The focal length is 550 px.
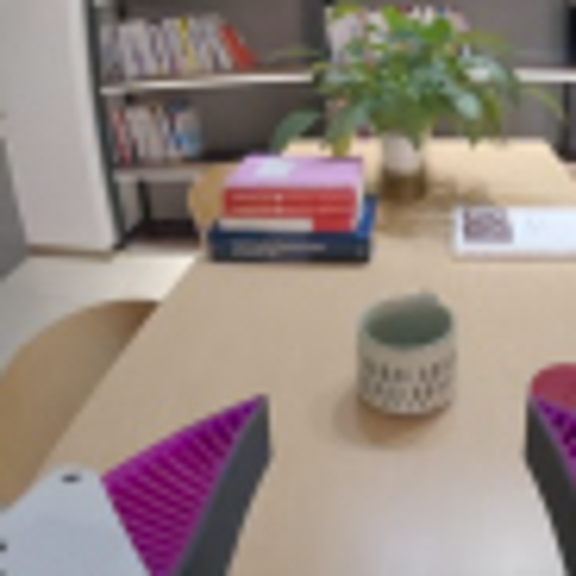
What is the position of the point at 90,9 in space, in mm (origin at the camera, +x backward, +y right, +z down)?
(-2162, -964, -1207)

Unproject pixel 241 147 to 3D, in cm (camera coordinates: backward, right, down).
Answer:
(-262.5, -24.3, -67.9)

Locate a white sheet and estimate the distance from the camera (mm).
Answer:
[529, 228], 822 mm

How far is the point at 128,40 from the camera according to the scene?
7.504 ft

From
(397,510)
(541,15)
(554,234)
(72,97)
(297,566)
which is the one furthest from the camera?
(72,97)

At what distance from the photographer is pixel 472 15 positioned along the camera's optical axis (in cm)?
202.8

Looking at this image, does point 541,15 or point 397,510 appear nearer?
point 397,510

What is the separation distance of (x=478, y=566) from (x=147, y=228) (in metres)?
2.697

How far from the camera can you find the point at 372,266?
81.2 cm

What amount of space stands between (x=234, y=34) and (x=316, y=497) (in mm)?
2189

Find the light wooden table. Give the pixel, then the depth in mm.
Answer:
[378, 529], 416 mm

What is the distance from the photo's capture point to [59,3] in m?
2.072

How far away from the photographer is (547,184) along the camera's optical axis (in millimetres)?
1027

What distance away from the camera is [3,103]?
7.843 feet

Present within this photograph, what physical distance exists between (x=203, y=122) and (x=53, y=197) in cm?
87.2

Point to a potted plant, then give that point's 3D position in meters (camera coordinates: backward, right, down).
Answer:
[416, 84], at (-0.809, 0.199, -0.321)

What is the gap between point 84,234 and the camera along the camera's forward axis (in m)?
2.654

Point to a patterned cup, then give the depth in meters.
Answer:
(410, 353), 0.481 meters

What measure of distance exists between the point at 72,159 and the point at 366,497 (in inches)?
94.97

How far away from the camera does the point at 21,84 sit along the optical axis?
2.314 m

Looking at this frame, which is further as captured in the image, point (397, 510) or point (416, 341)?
point (416, 341)
